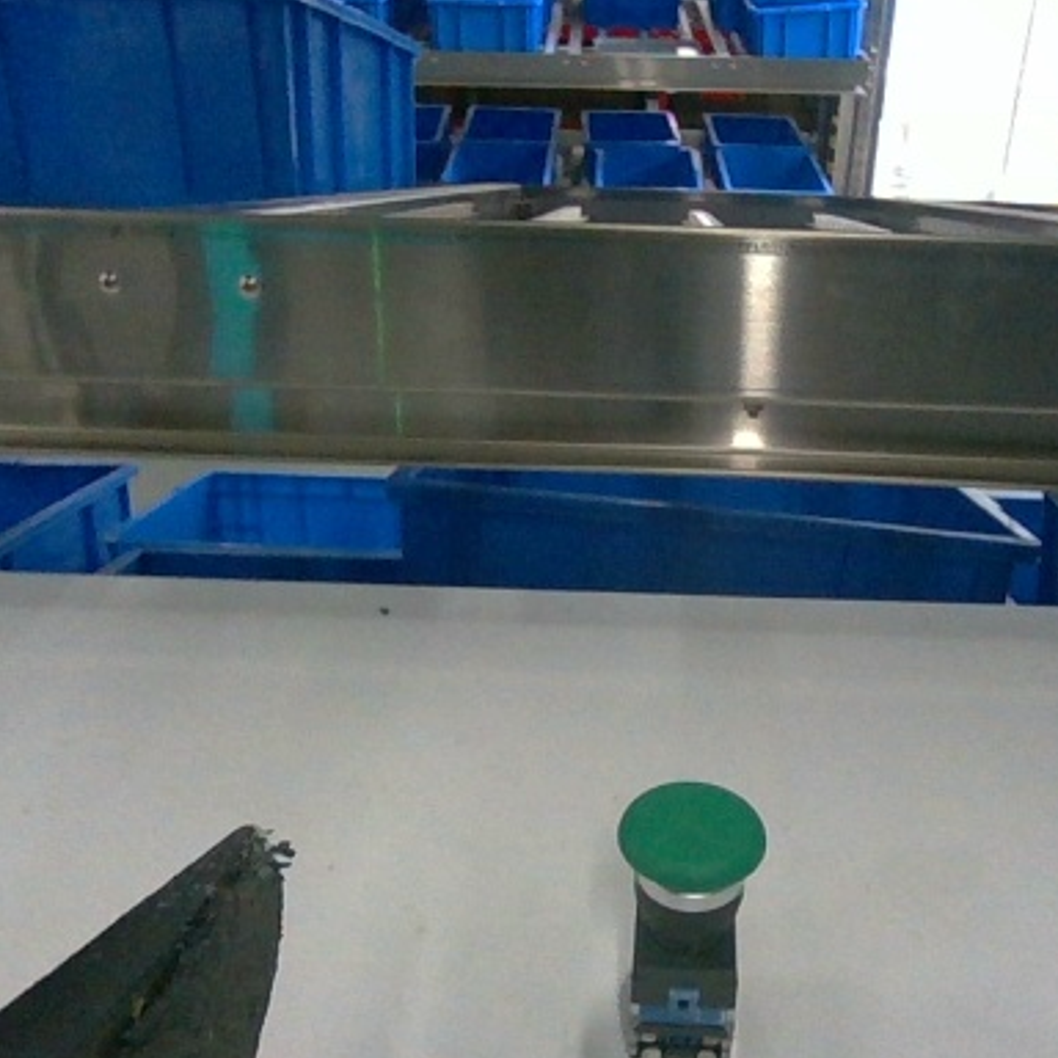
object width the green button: 3.9 cm
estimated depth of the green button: 29.2 cm
